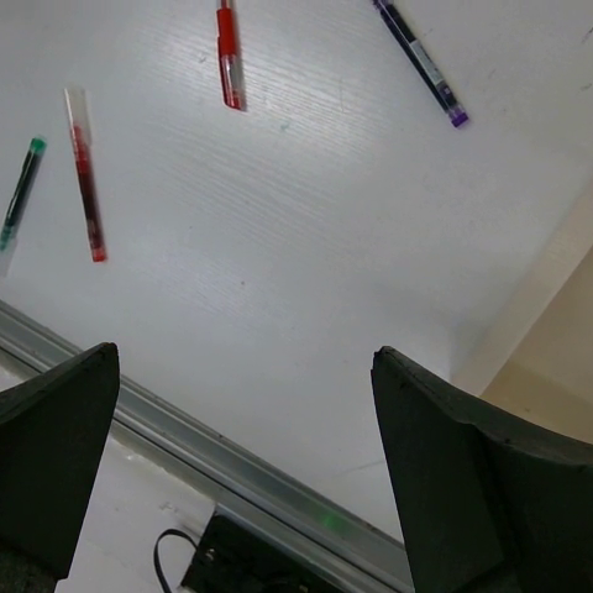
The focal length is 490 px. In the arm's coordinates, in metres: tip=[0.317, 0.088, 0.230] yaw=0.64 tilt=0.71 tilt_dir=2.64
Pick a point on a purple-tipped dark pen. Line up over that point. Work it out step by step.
Purple-tipped dark pen: at (407, 40)
Going straight down, the gripper lands at: (359, 254)
Error right in the image ~ 0.025 m
Error up in the image ~ 0.136 m
Image right, in the arm's axes = (cos(yaw), sin(yaw)) = (cos(0.64), sin(0.64)) = (0.802, 0.597)
Image up, in the arm's axes = (-sin(yaw), cos(yaw)) = (-0.597, 0.802)
Move = error right * image right + error up * image up = 0.025 * (0.802, 0.597) + 0.136 * (-0.597, 0.802) = (-0.061, 0.124) m
New position = tip + move = (0.317, 0.088) + (-0.061, 0.124) = (0.256, 0.212) m
Length of the move = sqrt((-0.061)**2 + 0.124**2) = 0.138 m
Lined up to begin with (within 0.02 m)? 0.138 >= 0.02, so no
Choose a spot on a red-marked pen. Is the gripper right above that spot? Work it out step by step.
Red-marked pen: at (74, 93)
Going straight down, the gripper lands at: (359, 254)
Error right in the image ~ -0.233 m
Error up in the image ~ 0.120 m
Image right, in the arm's axes = (cos(yaw), sin(yaw)) = (cos(0.64), sin(0.64)) = (0.802, 0.597)
Image up, in the arm's axes = (-sin(yaw), cos(yaw)) = (-0.597, 0.802)
Move = error right * image right + error up * image up = -0.233 * (0.802, 0.597) + 0.120 * (-0.597, 0.802) = (-0.259, -0.043) m
New position = tip + move = (0.317, 0.088) + (-0.259, -0.043) = (0.058, 0.045) m
Length of the move = sqrt((-0.259)**2 + (-0.043)**2) = 0.263 m
Lined up (within 0.02 m)? 0.263 >= 0.02, so no
